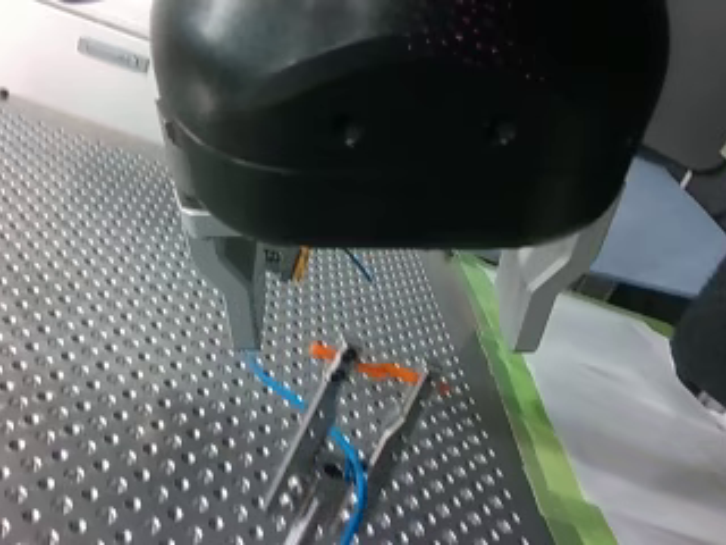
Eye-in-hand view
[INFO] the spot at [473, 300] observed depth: 0.725 m
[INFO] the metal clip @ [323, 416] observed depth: 0.189 m
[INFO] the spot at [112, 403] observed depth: 0.376 m
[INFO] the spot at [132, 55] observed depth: 1.176 m
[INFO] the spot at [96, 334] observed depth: 0.425 m
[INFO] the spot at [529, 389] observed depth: 0.588 m
